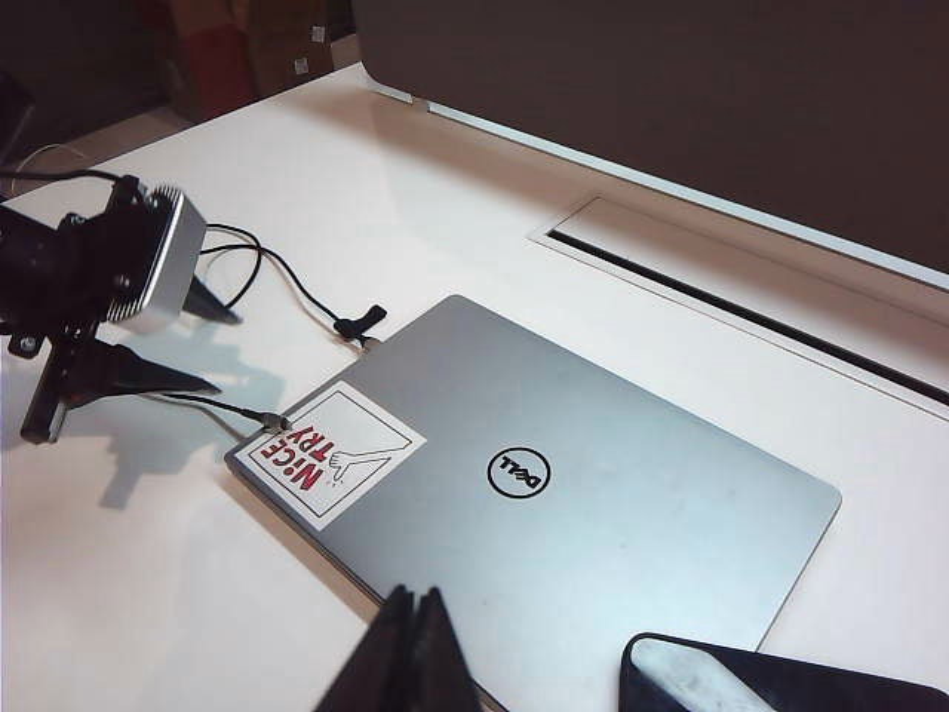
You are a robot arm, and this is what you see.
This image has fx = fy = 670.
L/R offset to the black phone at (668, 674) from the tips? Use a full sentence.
The lateral move that lines the hand up with the black phone at (668, 674) is 3.8 inches right.
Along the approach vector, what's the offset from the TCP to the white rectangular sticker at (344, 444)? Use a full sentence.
The along-axis distance from the fingertips to the white rectangular sticker at (344, 444) works out to 11.4 inches.
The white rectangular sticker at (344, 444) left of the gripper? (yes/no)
yes
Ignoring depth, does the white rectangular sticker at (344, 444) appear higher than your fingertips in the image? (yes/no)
Yes.
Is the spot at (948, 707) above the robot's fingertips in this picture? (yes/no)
No.
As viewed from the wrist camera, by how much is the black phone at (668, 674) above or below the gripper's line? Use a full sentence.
Measured in the wrist cam image, the black phone at (668, 674)'s vertical distance from the end effector's aim line is 8.8 inches down.
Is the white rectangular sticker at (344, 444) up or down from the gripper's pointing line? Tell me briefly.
Move the gripper down.
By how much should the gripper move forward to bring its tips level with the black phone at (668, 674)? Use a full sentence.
The forward offset of the black phone at (668, 674) from the gripper's fingertips along the gripper's pointing direction is 5.5 inches.
